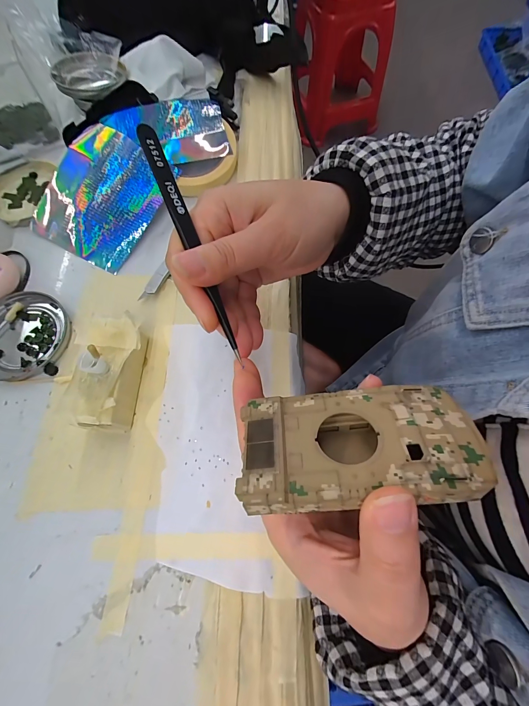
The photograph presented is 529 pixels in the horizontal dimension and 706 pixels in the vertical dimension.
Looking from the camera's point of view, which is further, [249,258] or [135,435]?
[135,435]

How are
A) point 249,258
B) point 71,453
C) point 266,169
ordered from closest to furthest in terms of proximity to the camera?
point 249,258 → point 71,453 → point 266,169

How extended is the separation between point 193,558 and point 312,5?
1.73m

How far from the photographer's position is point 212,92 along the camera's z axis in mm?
321

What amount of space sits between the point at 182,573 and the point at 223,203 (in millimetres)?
232

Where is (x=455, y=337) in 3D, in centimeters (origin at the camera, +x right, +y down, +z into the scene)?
(13.3, -1.1, 20.5)

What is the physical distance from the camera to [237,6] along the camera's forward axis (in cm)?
34.9

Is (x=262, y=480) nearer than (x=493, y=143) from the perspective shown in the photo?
Yes

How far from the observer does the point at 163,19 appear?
1.227 ft

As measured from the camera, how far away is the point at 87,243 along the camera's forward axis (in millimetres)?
288

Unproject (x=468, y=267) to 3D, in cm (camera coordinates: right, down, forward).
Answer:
(14.1, -5.9, 20.3)

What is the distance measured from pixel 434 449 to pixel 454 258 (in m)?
0.19

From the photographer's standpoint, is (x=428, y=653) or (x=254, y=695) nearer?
(x=428, y=653)

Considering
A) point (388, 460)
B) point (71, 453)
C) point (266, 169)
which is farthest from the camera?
point (266, 169)

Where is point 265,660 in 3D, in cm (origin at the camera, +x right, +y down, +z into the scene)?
(0.1, 18.1, 17.3)

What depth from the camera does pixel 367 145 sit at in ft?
0.62

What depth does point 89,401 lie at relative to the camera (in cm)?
20.0

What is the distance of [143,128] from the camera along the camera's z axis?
0.493ft

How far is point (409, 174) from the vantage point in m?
0.20

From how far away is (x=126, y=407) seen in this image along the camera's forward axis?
21.5 cm

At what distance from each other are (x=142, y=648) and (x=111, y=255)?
0.30 meters

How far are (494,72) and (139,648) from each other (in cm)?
268.2

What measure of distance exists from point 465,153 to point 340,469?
0.30 metres
